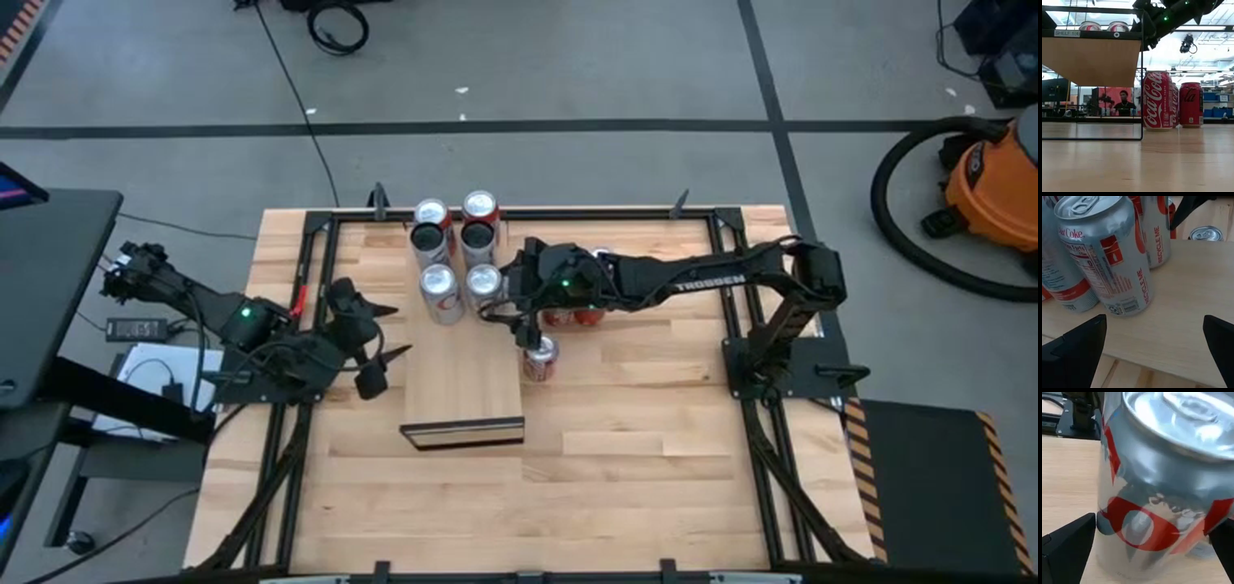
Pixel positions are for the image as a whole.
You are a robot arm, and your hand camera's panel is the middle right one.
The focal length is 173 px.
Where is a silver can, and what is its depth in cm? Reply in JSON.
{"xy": [1105, 255], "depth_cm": 12.6}
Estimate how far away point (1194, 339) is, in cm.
17.6
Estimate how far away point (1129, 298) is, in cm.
17.2
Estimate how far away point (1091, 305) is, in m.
0.213
